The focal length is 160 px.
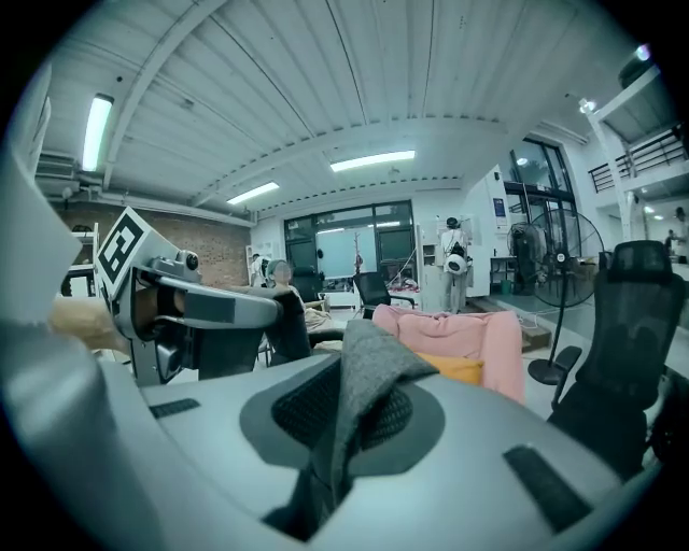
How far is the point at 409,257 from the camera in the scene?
3888 millimetres

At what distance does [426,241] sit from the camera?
3.11 metres

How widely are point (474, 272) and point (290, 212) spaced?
185.63 inches

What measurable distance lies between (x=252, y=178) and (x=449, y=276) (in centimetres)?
408.2

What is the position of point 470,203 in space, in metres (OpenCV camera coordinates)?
(2.889, -1.667, 3.121)

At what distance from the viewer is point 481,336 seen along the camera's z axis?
0.53 metres

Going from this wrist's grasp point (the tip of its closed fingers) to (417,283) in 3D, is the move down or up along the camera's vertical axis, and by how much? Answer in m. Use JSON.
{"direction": "down", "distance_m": 0.162}

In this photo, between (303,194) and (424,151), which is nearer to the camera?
(424,151)

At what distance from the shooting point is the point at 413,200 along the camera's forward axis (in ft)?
11.57

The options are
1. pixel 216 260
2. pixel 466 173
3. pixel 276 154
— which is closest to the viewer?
pixel 276 154

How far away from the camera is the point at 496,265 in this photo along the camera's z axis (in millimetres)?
2920

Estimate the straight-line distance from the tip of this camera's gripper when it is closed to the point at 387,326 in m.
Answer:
0.71

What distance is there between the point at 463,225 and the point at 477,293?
1405 mm

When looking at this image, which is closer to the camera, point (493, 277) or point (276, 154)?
point (276, 154)

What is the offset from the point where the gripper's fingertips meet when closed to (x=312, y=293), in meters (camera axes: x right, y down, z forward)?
(-0.635, 0.286, 2.809)

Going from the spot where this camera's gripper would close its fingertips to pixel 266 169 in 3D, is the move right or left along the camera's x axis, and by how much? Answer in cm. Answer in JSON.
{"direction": "left", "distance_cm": 130.5}

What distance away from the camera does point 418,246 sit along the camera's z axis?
11.514 ft

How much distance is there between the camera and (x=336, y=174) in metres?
3.05

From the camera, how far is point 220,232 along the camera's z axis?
142.13 inches

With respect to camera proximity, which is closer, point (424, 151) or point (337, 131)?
point (337, 131)

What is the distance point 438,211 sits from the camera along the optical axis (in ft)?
11.08

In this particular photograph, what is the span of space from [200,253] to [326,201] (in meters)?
3.40

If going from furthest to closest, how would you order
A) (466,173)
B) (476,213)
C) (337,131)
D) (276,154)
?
(476,213), (466,173), (276,154), (337,131)

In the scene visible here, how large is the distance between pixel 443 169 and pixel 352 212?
7.848 feet

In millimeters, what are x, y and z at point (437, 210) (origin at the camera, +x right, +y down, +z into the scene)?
(2087, -1501, 3379)

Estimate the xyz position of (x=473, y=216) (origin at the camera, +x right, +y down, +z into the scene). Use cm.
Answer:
(258.6, -119.8, 278.2)

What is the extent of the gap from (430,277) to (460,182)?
7.995 feet
